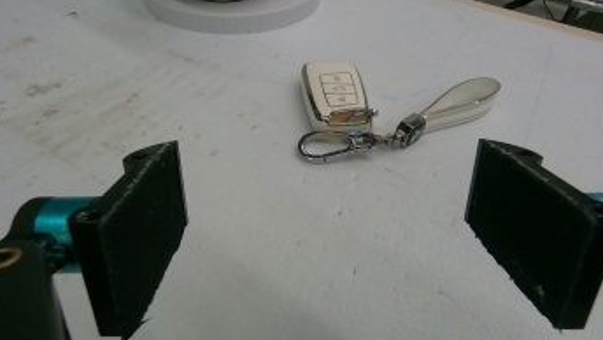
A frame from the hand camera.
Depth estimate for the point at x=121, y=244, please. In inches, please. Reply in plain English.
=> The point at x=121, y=244 sits about 3.0 inches away.
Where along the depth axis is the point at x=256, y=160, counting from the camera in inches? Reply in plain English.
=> Estimated at 8.5 inches.
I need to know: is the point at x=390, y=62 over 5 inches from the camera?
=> Yes
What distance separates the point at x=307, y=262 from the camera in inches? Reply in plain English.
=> It's roughly 6.8 inches from the lens.
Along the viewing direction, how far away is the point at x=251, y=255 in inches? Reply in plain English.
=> The point at x=251, y=255 sits about 6.8 inches away.
